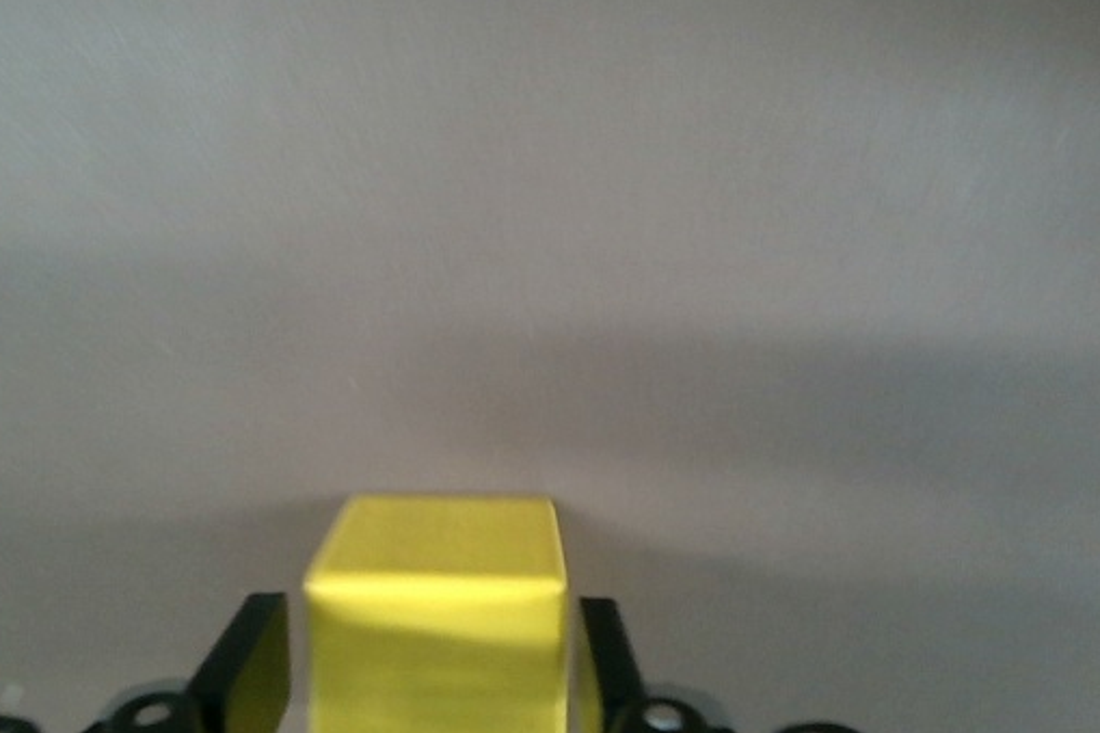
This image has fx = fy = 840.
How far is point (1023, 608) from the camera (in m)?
0.20
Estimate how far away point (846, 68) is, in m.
0.18
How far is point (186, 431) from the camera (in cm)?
20.0
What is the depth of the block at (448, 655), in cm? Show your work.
Real size: about 4.6 cm
Edges: (312, 655), (565, 655)
Size in pixels = 565 - 312 = 253 px
Depth = focal length * real size / size in pixels = 840 * 4.6 / 253 = 15.3 cm
